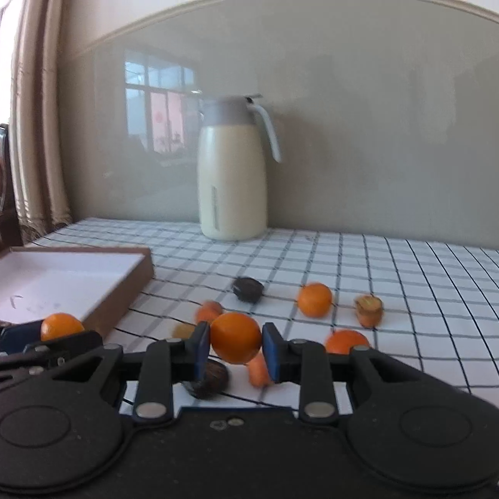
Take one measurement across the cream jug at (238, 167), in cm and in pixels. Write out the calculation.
Physical size ~ 12.8 cm
Edges: (197, 167), (265, 167)
Size in pixels = 265 - 197 = 68 px
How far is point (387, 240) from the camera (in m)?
0.510
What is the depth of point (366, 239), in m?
0.517
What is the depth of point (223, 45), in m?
0.498
